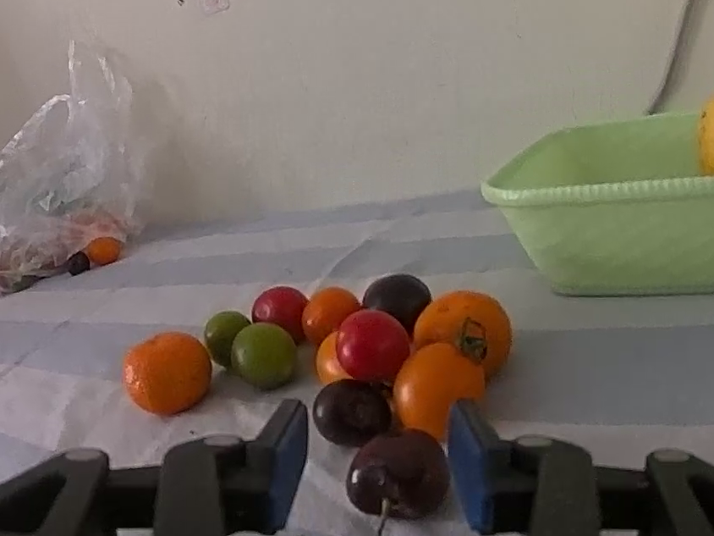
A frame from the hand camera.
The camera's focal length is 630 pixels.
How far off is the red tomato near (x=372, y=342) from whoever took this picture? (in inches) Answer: 8.5
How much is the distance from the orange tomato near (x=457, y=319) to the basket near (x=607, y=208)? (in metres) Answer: 0.075
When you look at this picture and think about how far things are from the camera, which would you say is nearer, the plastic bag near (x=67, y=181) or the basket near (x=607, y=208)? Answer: basket
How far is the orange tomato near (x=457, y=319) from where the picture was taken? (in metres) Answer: 0.227
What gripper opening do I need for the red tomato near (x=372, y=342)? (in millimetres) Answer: 25
